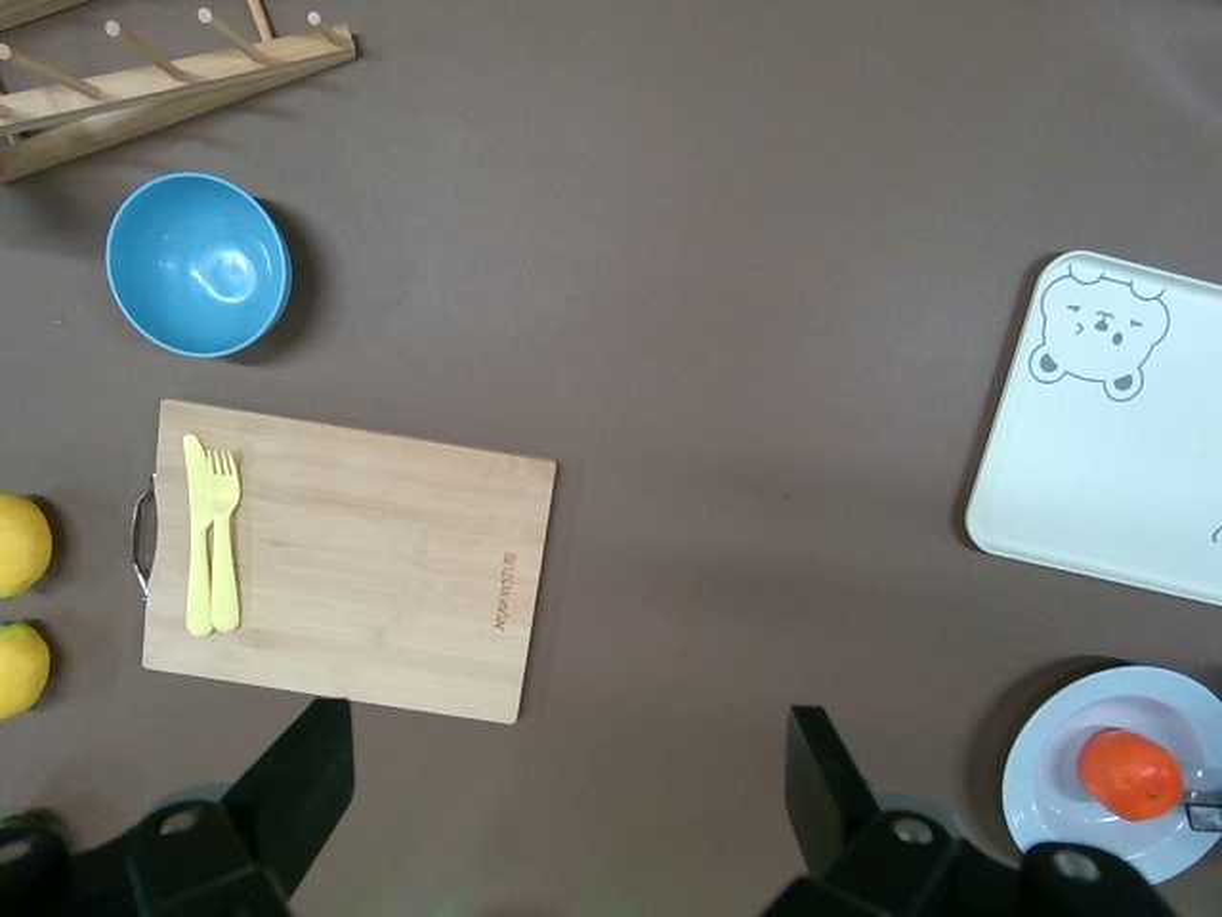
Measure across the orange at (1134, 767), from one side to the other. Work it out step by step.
Actual size ≈ 6.9 cm
Edges: (1113, 811), (1148, 741)
Size in the image = sqrt((1148 - 1113)^2 + (811 - 741)^2) = 78 px
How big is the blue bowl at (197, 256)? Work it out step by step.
Actual size ≈ 13.2 cm
Edges: (135, 326), (257, 205)
Size in the image = sqrt((257 - 135)^2 + (326 - 205)^2) = 172 px
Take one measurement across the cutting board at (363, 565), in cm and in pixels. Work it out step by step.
Actual size ≈ 32.6 cm
Edges: (157, 534), (536, 592)
Size in the image = sqrt((536 - 157)^2 + (592 - 534)^2) = 383 px
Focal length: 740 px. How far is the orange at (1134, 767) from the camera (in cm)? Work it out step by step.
Distance from the camera = focal length * actual size / size in the image = 740 * 6.9 / 78 = 65.5 cm
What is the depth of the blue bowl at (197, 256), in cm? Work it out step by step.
Distance from the camera = focal length * actual size / size in the image = 740 * 13.2 / 172 = 56.8 cm
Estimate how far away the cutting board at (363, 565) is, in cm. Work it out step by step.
Distance from the camera = focal length * actual size / size in the image = 740 * 32.6 / 383 = 63.0 cm
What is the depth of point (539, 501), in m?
0.627
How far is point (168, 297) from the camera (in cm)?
57.8
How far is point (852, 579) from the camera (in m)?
0.661
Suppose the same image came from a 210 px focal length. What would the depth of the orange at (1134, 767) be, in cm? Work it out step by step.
Distance from the camera = focal length * actual size / size in the image = 210 * 6.9 / 78 = 18.6 cm
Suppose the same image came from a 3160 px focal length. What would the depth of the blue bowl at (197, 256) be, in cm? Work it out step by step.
Distance from the camera = focal length * actual size / size in the image = 3160 * 13.2 / 172 = 242.5 cm
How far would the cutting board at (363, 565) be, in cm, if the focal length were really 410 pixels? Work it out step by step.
Distance from the camera = focal length * actual size / size in the image = 410 * 32.6 / 383 = 34.9 cm
